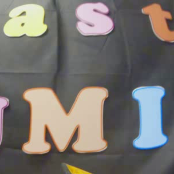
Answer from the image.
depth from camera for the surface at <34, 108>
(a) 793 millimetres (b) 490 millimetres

(a)

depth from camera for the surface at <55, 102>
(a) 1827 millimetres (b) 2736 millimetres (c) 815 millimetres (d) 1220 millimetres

(c)

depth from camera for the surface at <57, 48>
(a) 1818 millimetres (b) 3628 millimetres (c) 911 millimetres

(c)

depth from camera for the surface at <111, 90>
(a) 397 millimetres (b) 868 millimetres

(b)

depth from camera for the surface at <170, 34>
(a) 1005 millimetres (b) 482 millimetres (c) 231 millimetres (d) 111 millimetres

(a)

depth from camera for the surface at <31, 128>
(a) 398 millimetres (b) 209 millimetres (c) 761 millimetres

(c)

